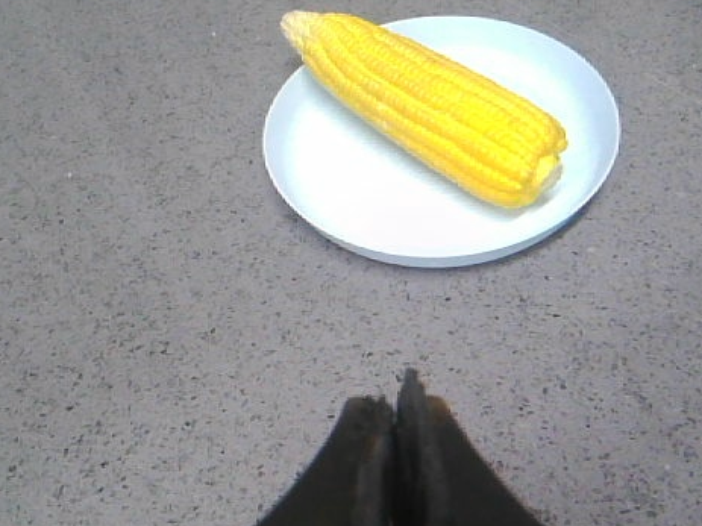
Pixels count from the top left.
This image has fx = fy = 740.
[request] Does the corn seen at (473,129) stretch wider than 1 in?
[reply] yes
